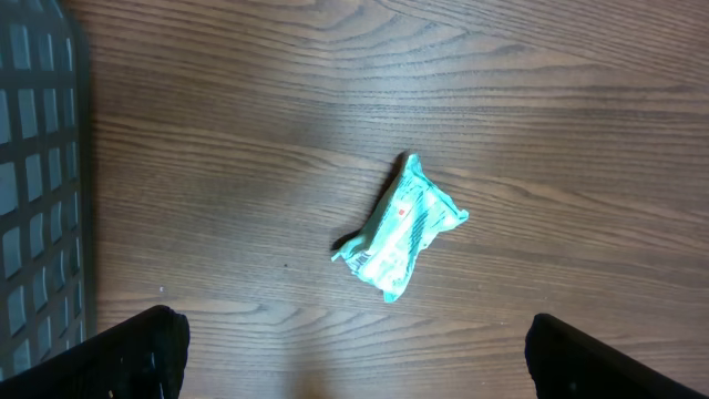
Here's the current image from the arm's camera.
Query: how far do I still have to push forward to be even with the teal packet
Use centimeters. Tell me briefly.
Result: About 20.6 cm, forward only.
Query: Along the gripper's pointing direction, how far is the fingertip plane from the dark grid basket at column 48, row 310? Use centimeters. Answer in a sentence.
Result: It's 10.8 cm.
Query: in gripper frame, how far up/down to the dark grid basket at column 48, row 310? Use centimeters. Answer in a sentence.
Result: The gripper should go 9.7 cm down.
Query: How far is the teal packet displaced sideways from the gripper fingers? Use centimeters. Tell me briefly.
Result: Maybe 5.4 cm to the right.
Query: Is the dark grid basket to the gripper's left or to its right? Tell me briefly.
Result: left
